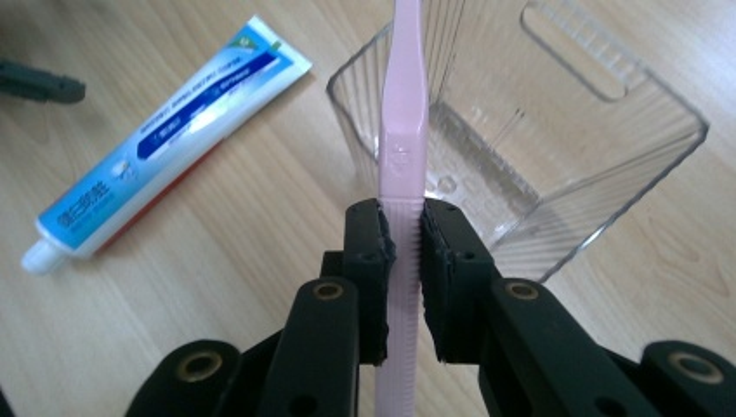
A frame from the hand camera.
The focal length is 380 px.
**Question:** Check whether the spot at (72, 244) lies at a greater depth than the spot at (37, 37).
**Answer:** No.

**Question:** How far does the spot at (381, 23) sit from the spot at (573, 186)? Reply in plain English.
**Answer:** Estimated: 7in.

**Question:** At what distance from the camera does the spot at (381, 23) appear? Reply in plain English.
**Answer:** Around 11in.

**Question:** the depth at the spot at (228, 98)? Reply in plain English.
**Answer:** Roughly 9in from the viewpoint.

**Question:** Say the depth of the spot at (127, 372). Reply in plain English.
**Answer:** The spot at (127, 372) sits about 9in away.

